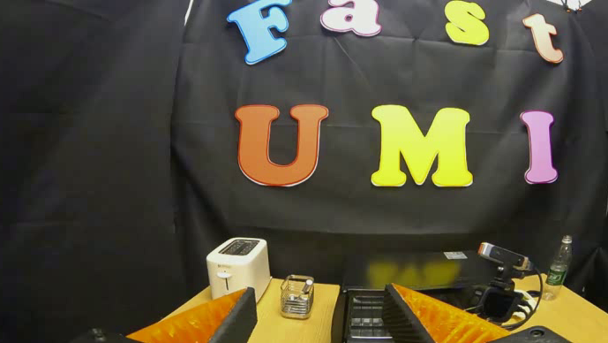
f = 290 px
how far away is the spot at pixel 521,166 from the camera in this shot About 0.710 m.
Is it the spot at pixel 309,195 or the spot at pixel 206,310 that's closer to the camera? The spot at pixel 206,310.
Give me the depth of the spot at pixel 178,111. About 0.887 m.
